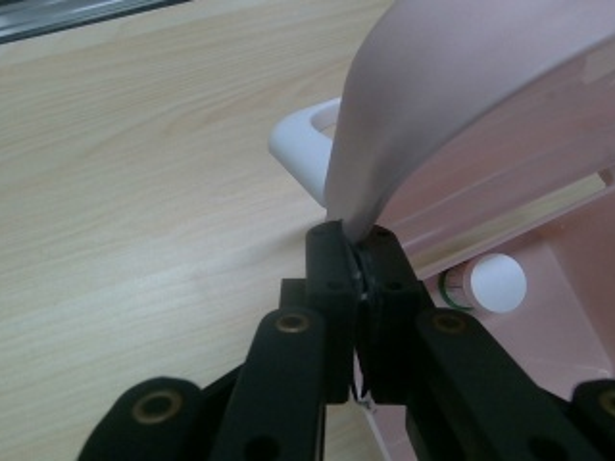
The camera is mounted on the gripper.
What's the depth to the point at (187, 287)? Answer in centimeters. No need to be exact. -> 32 cm
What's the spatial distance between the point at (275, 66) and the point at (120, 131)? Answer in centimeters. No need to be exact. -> 14 cm
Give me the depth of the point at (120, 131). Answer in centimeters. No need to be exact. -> 33 cm
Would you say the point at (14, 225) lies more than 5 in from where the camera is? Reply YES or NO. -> YES
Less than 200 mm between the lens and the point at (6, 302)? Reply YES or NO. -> NO
